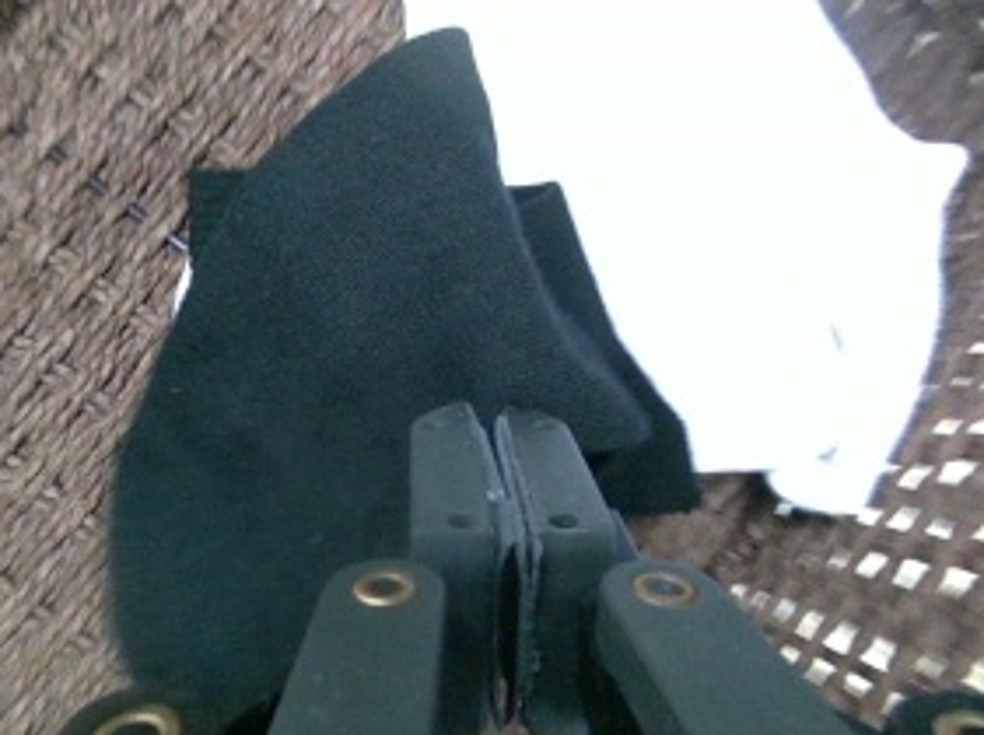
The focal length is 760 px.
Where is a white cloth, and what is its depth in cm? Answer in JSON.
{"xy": [758, 197], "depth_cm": 19.9}
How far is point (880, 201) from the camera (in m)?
0.199
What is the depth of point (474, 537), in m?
0.080
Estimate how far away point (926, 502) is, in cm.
16.7
